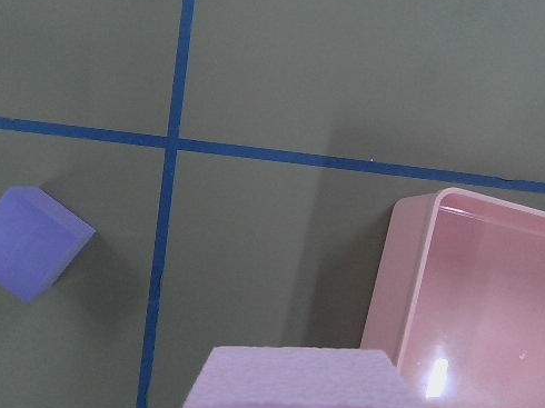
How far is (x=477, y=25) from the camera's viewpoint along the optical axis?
18.43 inches

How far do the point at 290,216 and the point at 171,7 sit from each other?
0.680 ft

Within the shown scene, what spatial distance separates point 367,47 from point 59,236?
0.30 m

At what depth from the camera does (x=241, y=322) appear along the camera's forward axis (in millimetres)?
454

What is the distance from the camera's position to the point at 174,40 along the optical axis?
435 mm

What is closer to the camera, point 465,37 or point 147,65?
point 147,65

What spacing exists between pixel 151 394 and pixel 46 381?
89 mm

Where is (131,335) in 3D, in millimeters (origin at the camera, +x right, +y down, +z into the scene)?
(-120, 112, 443)

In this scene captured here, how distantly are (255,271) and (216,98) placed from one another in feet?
0.51

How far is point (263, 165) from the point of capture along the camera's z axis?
0.45m

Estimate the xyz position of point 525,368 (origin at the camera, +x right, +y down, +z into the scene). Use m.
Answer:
(0.233, 0.151, 0.486)

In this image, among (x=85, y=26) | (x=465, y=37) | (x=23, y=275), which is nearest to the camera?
(x=23, y=275)

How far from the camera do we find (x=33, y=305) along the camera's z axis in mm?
433

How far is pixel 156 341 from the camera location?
1.464 feet

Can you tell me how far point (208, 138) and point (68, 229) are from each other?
13.9cm

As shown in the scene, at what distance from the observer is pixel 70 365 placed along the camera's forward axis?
1.439ft

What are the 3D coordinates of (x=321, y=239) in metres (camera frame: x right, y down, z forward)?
(0.044, 0.031, 0.459)

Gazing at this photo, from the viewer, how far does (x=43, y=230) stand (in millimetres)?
370

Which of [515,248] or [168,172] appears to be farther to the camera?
[515,248]

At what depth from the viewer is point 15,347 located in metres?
0.43

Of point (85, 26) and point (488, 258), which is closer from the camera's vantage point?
point (85, 26)

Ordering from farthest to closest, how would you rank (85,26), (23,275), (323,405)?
(85,26)
(23,275)
(323,405)

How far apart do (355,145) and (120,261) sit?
22.8 cm
